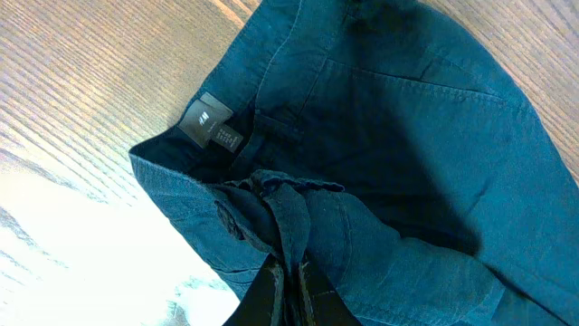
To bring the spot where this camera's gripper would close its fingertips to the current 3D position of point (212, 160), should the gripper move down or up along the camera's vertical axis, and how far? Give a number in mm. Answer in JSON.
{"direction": "up", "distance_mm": 36}

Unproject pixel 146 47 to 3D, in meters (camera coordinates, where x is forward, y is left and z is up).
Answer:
(0.241, 0.121, 0.096)

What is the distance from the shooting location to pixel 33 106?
0.766 ft

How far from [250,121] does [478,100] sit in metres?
0.224

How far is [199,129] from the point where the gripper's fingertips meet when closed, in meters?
0.181

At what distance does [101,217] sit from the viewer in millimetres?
245

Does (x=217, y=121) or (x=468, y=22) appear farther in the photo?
(x=468, y=22)

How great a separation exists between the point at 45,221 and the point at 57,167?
0.046 meters

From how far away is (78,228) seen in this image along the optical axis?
244 mm

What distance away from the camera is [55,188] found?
23.9 centimetres

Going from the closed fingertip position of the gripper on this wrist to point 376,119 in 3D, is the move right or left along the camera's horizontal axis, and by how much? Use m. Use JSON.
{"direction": "right", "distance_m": 0.081}

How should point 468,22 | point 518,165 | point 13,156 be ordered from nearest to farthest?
point 13,156 → point 468,22 → point 518,165

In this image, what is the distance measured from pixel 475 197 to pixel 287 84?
0.217 m

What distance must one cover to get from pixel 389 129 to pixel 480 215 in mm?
130

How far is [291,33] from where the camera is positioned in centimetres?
25.7

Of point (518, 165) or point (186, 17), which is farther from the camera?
point (518, 165)

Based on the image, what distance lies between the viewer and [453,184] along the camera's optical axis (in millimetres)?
287

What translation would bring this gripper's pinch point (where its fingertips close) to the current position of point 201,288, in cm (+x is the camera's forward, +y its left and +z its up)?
(16.4, 8.0, -7.7)

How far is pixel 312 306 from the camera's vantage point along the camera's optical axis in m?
0.062

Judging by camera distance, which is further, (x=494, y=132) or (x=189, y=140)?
(x=494, y=132)

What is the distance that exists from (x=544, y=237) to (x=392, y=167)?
0.609ft

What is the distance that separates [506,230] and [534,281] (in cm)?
6.4

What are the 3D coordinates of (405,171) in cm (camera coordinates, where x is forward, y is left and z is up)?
(28.2, -10.9, -0.8)

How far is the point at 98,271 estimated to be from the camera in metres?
0.248

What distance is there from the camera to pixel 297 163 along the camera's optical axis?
0.268 meters

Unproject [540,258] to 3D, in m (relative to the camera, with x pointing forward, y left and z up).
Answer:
(0.304, -0.260, -0.099)

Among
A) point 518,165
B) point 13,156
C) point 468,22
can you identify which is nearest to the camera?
point 13,156
